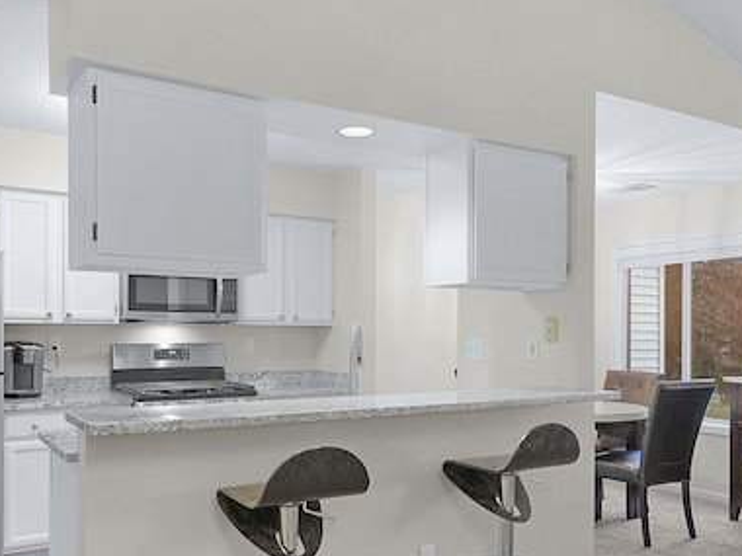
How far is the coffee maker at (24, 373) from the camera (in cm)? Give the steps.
Opposite edges: (23, 341), (23, 398)
Real span ≈ 31.9 cm
Apparent span = 398 - 341 = 57 px
Focal length ≈ 750 px
Depth = focal length × real span / apparent span = 750 × 31.9 / 57 = 419.7 cm
